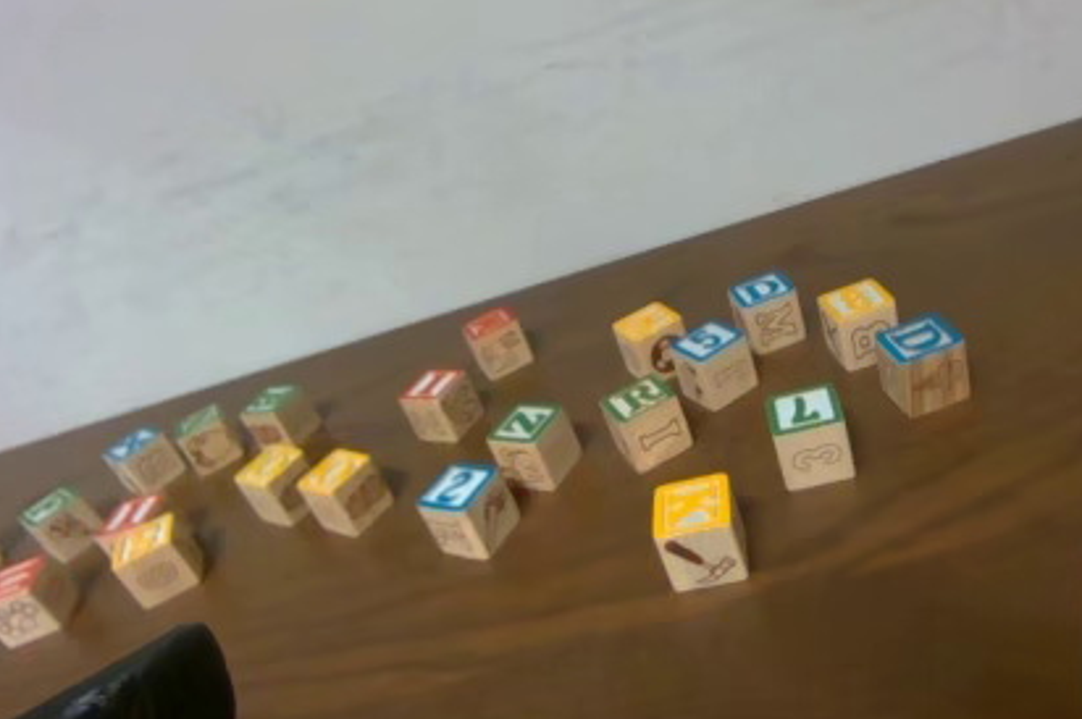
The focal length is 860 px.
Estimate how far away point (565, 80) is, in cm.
56.3
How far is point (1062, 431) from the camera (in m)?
0.348
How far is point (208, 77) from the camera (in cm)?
54.4
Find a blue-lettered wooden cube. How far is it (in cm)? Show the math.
Location: (923, 345)
Edges: (909, 321), (938, 408)
Size in the image = √((938 - 909)² + (408 - 321)²) = 92 px
Real size ≈ 4.1 cm
Distance = focal length · real size / size in the image = 860 · 4.1 / 92 = 38.3 cm
